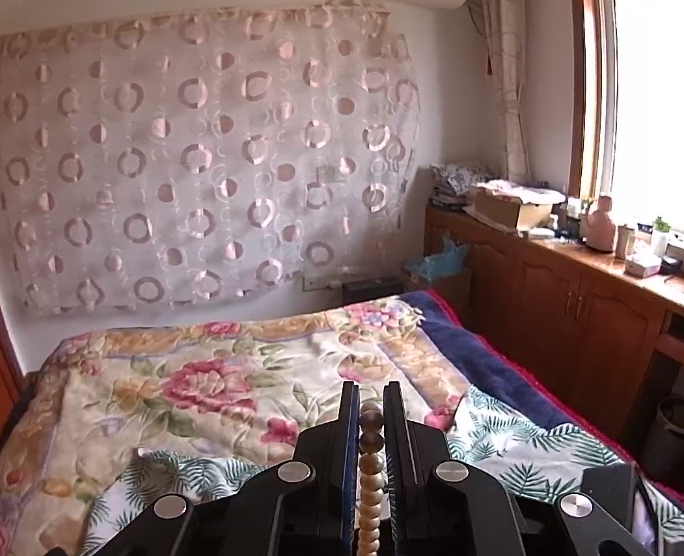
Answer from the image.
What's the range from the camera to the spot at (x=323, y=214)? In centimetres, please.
Depth: 214 cm.

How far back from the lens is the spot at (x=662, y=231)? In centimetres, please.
Its depth is about 125 cm.

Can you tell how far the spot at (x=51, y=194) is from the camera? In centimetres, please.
About 157 cm.

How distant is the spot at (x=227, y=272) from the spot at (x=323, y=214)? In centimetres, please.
~59 cm

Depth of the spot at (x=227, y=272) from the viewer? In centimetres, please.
Approximately 206 cm.

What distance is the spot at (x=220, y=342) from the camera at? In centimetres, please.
Estimated at 131 cm.

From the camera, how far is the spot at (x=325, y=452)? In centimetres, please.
Maybe 9 cm.

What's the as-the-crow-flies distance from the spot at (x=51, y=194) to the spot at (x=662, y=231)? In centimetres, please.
It's about 279 cm.

